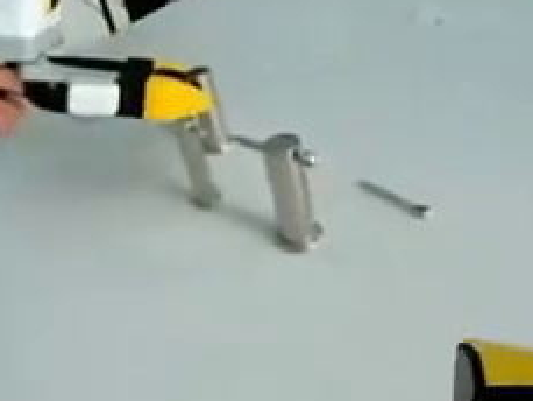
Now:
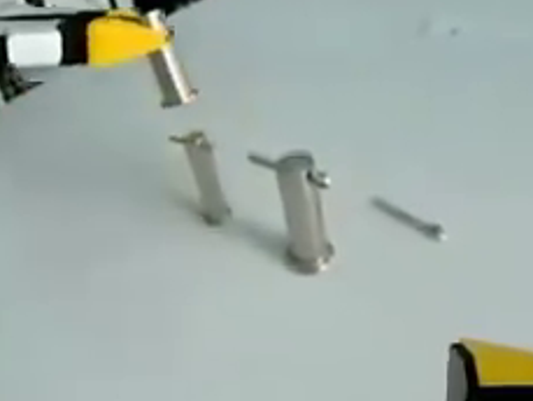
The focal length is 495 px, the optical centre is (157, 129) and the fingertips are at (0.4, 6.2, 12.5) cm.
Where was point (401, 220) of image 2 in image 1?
[388, 201]
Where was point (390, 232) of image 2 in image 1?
[377, 213]
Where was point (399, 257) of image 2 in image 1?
[386, 238]
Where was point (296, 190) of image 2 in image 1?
[284, 171]
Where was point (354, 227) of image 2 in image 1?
[342, 208]
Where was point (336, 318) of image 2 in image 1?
[325, 302]
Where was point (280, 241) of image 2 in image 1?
[269, 223]
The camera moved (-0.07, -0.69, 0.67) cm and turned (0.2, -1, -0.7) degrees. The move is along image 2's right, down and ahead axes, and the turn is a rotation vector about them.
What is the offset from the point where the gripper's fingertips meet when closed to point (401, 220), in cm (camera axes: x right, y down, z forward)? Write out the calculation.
Same point in image 1: (388, 201)
Lens distortion: too large to triangulate
Depth ≈ 25.9 cm
Right of the camera ≈ 14.1 cm
Down from the camera ≈ 5.3 cm
From the fingertips = (right, down, depth) − fingertips = (14.1, 5.3, 25.9) − (0.4, 6.2, 12.5) = (13.7, -0.9, 13.4) cm
Between the fingers? no
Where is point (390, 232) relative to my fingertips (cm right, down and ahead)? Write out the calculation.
Same point in image 1: (377, 213)
Lens distortion: too large to triangulate
Depth ≈ 25.3 cm
Right of the camera ≈ 13.1 cm
Down from the camera ≈ 5.8 cm
From the fingertips = (right, down, depth) − fingertips = (13.1, 5.8, 25.3) − (0.4, 6.2, 12.5) = (12.7, -0.4, 12.8) cm
Between the fingers? no
